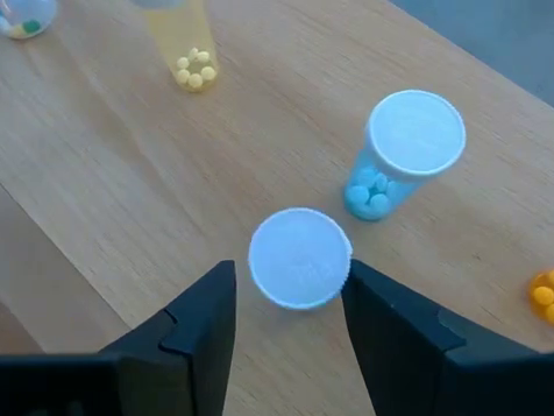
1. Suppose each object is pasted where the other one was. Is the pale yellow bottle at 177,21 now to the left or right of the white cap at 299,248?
Right
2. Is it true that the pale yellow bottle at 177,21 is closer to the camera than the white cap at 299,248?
No
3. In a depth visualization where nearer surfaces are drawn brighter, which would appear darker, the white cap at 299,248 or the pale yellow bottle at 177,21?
The pale yellow bottle
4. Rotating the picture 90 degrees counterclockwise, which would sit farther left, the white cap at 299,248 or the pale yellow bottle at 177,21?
The pale yellow bottle
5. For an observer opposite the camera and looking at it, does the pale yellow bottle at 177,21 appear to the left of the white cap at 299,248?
No
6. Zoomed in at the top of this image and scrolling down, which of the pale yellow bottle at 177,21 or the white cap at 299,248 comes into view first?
The pale yellow bottle
